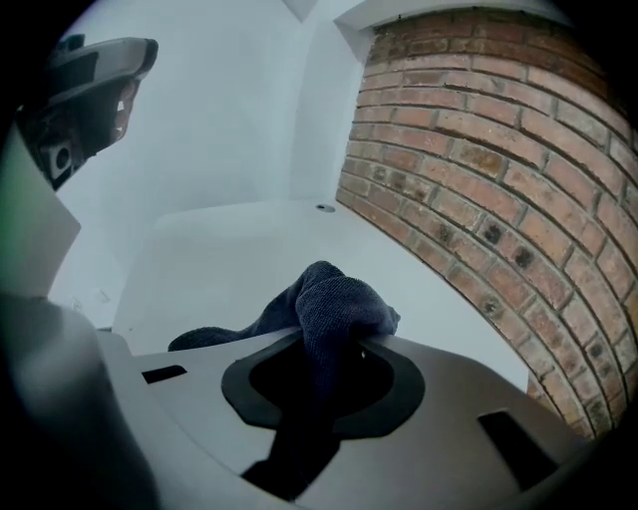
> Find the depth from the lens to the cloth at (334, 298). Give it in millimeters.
The z-distance from the camera to the cloth at (334, 298) is 92 mm.
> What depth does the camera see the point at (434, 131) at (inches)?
In this image, the depth of the point at (434, 131) is roughly 9.4 in.
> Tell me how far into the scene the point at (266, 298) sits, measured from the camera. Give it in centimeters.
From the lens, the point at (266, 298) is about 20.0 cm away.
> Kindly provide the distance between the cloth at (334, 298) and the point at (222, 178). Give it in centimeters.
The distance from the cloth at (334, 298) to the point at (222, 178) is 50.6 cm.
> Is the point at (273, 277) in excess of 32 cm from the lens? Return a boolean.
False
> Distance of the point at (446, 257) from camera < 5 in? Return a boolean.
False
